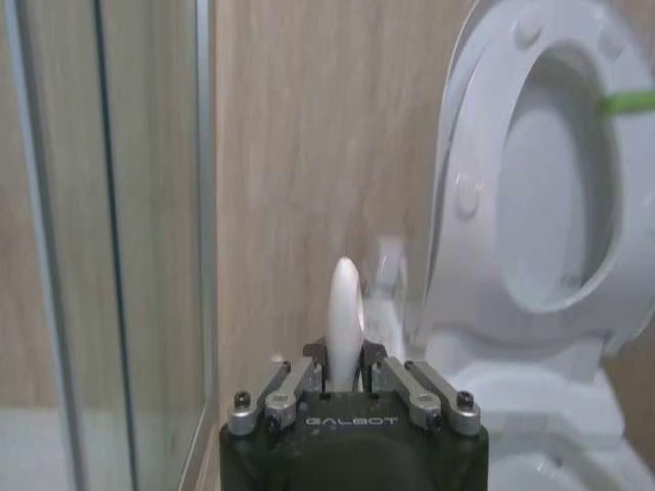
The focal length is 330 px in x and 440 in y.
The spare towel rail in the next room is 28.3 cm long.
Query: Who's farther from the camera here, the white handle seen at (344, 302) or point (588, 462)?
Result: Point (588, 462) is farther.
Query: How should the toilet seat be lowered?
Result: Slowly, without letting it slam.
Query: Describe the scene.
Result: A robot gripper is holding up a white, rounded object in a bathroom. A toilet with its seat raised is on the right, and a clear panel with a metal frame is on the left. The wall behind has a light wood-like finish.
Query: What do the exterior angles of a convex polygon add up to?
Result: Taken one per vertex, they add up to 360 degrees.
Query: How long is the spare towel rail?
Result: 28.3 cm
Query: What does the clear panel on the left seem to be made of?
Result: Glass
